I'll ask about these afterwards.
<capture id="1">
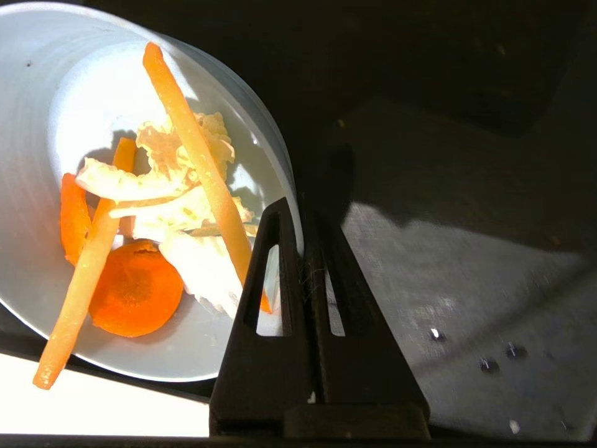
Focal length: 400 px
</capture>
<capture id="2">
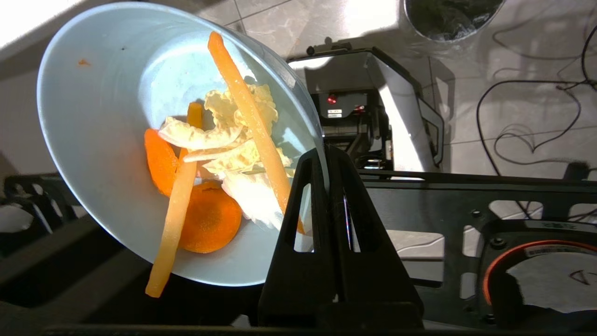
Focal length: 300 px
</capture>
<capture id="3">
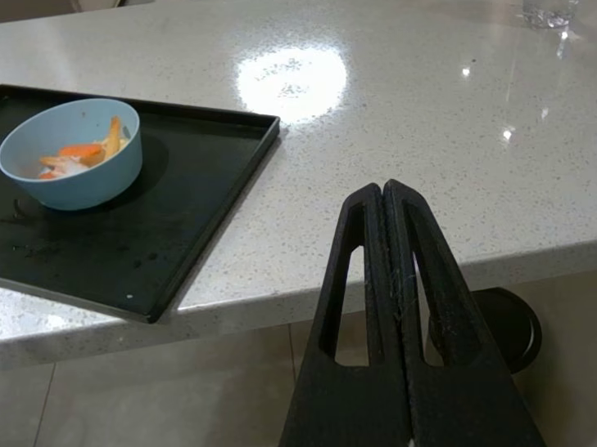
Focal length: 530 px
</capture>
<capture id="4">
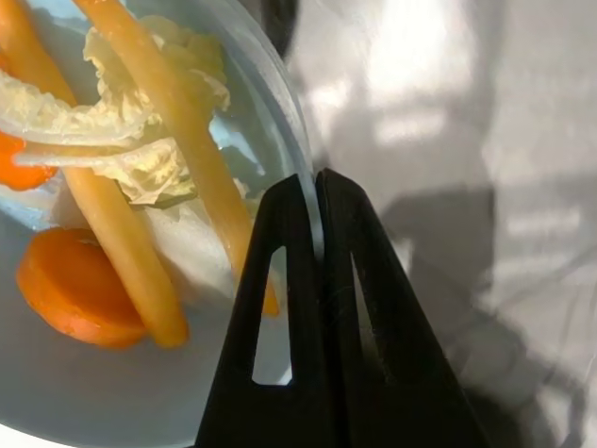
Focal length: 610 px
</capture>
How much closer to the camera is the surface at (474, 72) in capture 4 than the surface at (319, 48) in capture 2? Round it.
56 cm
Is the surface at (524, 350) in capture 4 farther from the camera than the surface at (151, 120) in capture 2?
yep
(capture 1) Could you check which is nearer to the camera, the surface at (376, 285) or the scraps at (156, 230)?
the scraps at (156, 230)
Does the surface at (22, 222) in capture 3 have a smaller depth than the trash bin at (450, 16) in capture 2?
yep
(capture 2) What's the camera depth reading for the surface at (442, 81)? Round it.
102 cm
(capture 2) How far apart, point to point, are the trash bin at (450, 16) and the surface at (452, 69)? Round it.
36 cm
